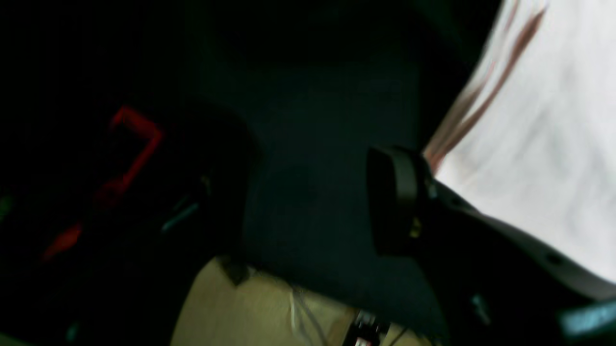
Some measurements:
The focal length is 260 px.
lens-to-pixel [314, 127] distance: 17.2 centimetres
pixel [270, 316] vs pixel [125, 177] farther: pixel [270, 316]
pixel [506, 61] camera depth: 16.8 centimetres
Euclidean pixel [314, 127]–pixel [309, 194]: 4.5 centimetres
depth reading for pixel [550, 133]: 17.4 centimetres
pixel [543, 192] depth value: 17.6 centimetres
